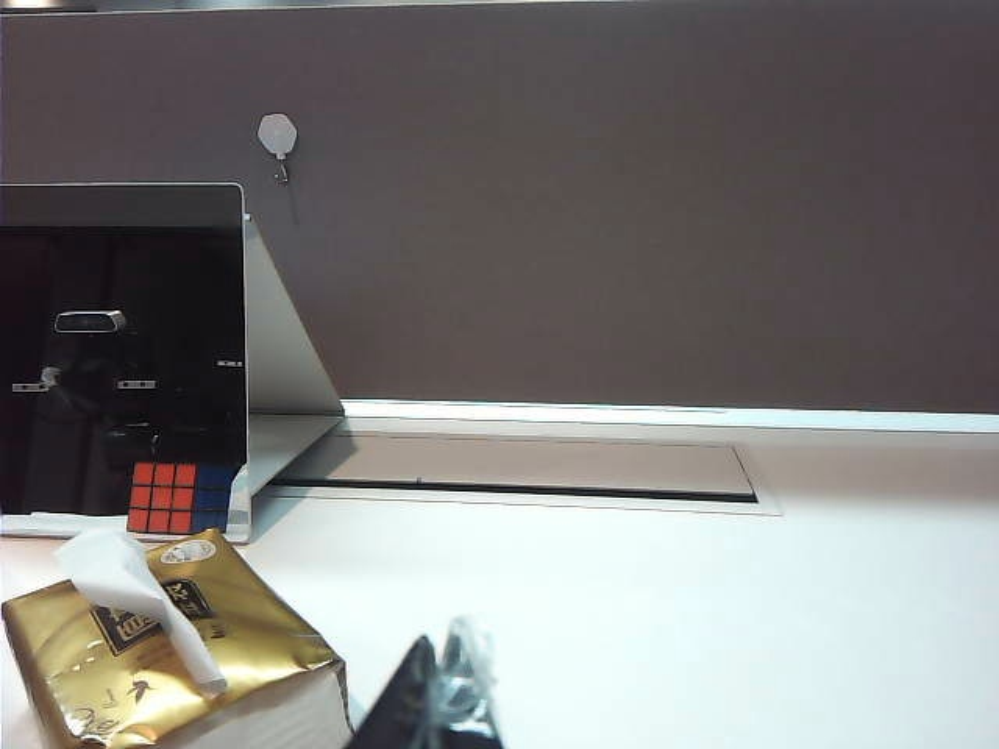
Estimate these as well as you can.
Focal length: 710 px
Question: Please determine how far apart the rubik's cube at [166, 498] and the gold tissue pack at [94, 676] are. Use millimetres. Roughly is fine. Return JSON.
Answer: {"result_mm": 218}

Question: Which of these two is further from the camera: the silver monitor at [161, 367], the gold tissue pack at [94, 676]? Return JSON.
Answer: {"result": "silver monitor"}

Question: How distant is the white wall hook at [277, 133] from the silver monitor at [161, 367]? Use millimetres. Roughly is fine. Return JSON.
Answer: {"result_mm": 221}

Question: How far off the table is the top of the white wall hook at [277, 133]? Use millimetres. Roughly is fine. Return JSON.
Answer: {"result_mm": 264}

